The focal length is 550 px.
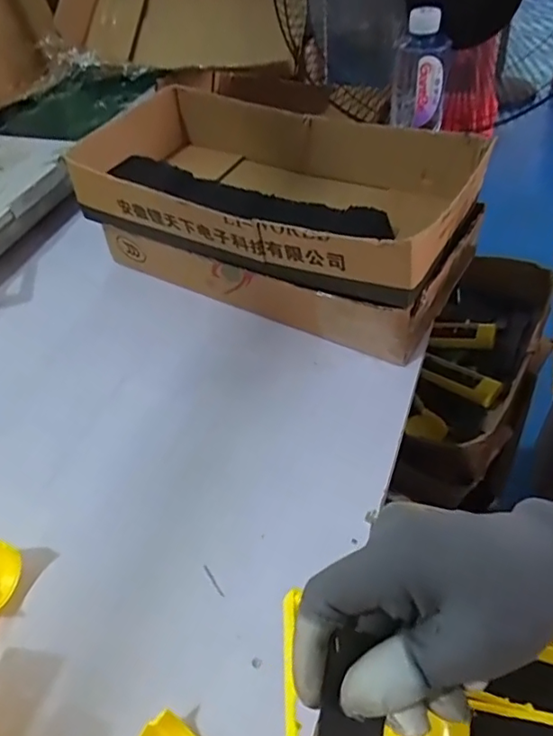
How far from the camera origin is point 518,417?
0.926 m

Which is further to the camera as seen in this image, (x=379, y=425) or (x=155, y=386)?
(x=155, y=386)

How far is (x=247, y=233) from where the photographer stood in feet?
1.704

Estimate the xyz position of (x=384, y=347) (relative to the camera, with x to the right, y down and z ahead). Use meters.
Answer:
(0.106, -0.020, 0.545)

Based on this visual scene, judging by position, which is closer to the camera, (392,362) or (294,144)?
(392,362)

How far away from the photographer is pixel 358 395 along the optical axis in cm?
53.3

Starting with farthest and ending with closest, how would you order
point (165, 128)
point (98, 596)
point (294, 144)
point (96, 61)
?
point (96, 61) > point (165, 128) > point (294, 144) > point (98, 596)

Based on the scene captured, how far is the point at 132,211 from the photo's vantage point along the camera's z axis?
0.591 metres

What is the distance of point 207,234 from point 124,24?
726 millimetres

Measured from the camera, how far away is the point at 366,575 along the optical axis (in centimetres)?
22.9

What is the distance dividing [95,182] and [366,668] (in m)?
0.534

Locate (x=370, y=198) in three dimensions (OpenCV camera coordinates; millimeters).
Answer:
(116, -210, 683)

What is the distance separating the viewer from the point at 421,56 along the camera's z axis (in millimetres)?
610

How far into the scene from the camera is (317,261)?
1.653 ft

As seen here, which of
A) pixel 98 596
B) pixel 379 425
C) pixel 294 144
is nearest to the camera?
pixel 98 596

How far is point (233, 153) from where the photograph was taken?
0.743 meters

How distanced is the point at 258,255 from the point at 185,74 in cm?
62.4

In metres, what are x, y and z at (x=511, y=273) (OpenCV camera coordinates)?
(0.375, -0.152, 0.885)

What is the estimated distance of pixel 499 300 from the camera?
3.036 feet

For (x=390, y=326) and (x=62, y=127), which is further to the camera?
(x=62, y=127)

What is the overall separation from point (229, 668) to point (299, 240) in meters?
0.345

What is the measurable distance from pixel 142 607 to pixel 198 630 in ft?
0.149

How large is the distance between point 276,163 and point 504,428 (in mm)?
437
